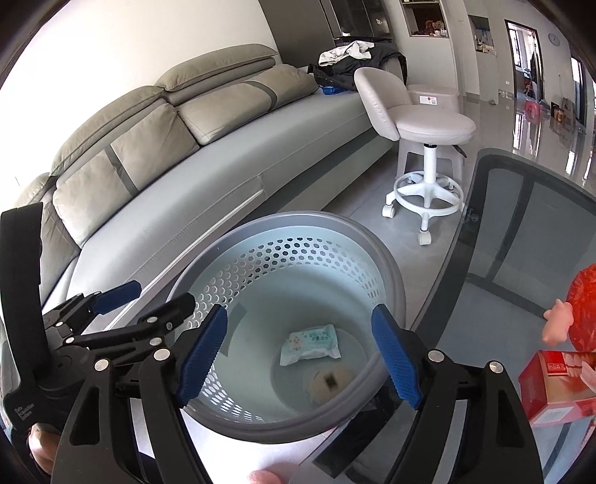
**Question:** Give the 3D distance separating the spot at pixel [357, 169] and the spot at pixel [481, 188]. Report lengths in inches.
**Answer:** 26.0 inches

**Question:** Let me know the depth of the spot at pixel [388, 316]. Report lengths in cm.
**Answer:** 9.9 centimeters

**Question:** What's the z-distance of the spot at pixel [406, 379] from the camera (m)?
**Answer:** 0.068 meters

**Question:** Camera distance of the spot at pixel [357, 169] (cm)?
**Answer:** 87.4 centimeters

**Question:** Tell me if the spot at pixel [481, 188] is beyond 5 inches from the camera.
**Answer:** yep

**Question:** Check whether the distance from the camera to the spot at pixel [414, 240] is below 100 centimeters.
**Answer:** yep

